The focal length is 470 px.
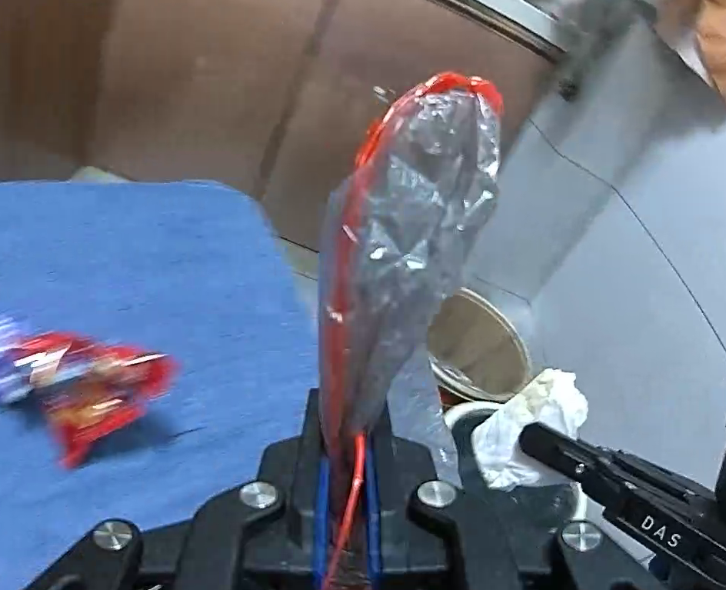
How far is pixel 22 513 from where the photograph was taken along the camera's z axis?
0.178 meters

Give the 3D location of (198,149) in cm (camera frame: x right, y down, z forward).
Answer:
(-36.8, -32.3, 97.6)

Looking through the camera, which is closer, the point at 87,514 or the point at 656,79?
the point at 87,514

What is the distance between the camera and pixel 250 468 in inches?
10.36

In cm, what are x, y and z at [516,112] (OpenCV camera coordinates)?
(31.5, -36.8, 87.8)

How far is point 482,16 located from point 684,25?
0.383m

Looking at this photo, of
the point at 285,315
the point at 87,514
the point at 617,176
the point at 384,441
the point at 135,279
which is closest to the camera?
the point at 384,441

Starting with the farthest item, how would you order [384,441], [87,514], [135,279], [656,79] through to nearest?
[656,79] > [135,279] > [87,514] > [384,441]

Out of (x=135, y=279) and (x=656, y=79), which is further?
(x=656, y=79)

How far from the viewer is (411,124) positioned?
0.087 metres

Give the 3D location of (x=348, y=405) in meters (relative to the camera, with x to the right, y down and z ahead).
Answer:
(-0.003, 0.022, 0.091)

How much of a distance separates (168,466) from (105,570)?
0.209 m

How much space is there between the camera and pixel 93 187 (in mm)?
368

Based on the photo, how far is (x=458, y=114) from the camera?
87mm

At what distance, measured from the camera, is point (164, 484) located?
0.232 m

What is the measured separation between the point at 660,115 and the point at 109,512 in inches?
36.18

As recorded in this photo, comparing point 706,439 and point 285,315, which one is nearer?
point 285,315

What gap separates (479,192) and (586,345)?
75.1 cm

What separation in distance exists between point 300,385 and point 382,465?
0.789ft

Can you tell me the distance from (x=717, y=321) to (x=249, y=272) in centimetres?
55.9

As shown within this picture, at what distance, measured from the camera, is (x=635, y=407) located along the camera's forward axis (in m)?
0.582

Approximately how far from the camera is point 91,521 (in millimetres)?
197

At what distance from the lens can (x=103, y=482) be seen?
21.5 cm
